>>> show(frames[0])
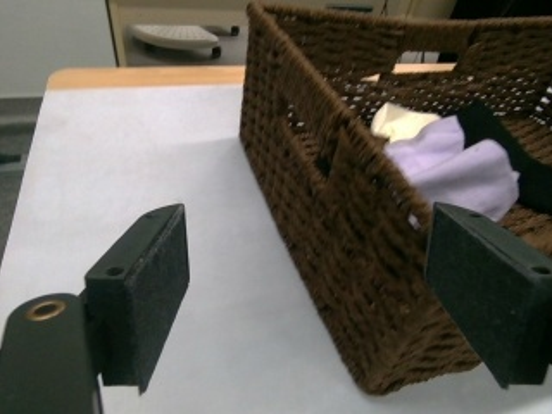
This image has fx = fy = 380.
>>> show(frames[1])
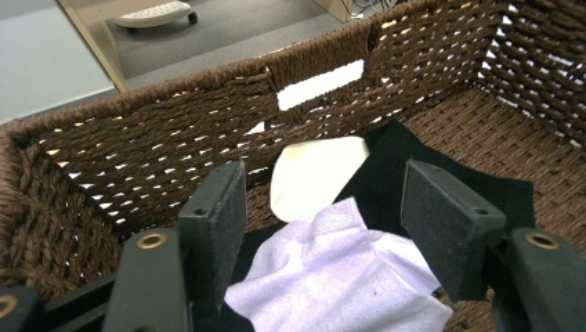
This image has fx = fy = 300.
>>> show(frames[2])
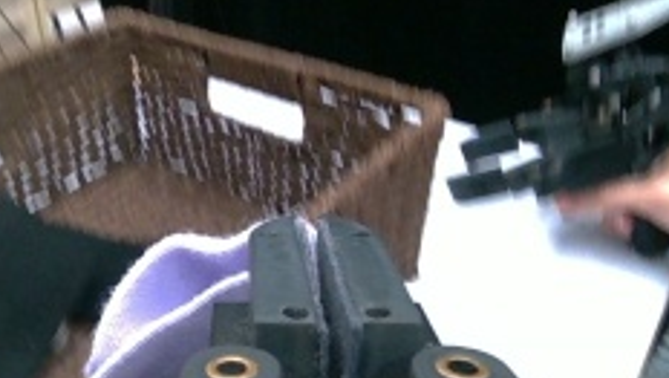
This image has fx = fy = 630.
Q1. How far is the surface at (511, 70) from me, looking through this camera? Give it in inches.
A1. 50.2

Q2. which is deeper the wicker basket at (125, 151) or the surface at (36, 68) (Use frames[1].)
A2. surface at (36, 68)

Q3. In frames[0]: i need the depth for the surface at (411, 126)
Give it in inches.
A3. 14.9

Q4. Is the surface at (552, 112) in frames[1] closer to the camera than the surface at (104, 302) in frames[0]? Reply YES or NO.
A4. NO

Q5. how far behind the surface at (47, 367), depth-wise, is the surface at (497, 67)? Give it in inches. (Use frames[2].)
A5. 38.5

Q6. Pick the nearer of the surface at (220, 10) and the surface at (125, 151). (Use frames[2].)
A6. surface at (125, 151)

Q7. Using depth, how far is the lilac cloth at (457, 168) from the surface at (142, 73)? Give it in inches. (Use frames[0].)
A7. 15.7

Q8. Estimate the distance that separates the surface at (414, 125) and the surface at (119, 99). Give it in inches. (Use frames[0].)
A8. 12.2

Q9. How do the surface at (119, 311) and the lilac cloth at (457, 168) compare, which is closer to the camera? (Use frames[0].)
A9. surface at (119, 311)

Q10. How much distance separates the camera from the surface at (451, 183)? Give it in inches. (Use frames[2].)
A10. 17.8

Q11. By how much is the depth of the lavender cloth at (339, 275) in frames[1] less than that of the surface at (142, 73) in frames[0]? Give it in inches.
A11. 12.4

